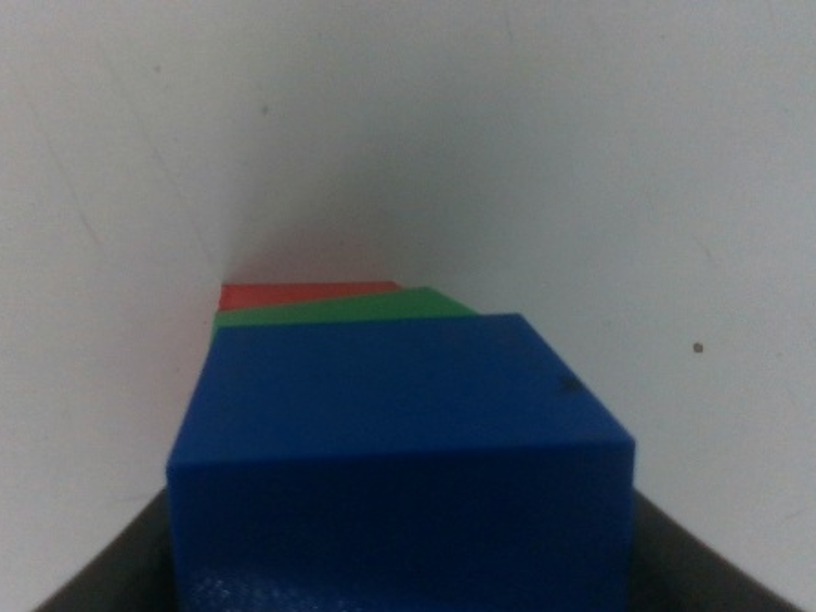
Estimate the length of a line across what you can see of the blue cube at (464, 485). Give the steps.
Actual size ~ 5.8 cm
Endpoints: (168, 485), (630, 485)
Apparent size = 630 - 168 = 462 px
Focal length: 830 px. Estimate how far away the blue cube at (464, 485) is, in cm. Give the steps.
Distance = focal length * actual size / apparent size = 830 * 5.8 / 462 = 10.4 cm
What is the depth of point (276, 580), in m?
0.097
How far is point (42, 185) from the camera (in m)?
0.222
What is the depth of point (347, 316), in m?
0.208
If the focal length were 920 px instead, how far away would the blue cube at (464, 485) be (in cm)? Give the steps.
Distance = focal length * actual size / apparent size = 920 * 5.8 / 462 = 11.5 cm
